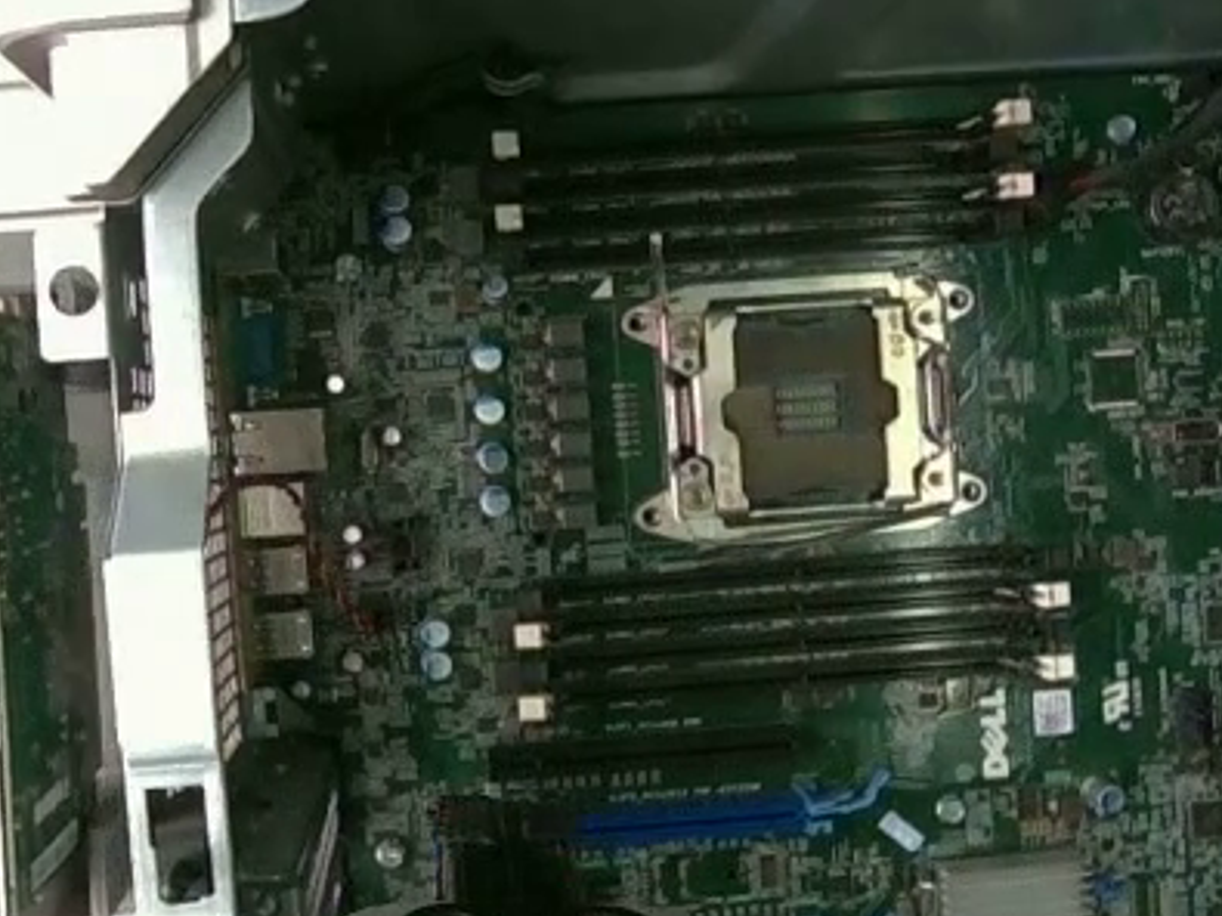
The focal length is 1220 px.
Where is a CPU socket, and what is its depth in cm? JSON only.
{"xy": [805, 382], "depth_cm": 34.9}
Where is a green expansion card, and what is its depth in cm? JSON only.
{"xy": [23, 626], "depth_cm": 30.0}
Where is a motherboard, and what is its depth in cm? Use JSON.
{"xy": [756, 502], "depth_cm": 34.9}
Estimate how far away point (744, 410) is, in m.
0.348
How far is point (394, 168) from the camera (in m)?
0.349
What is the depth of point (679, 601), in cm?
35.0
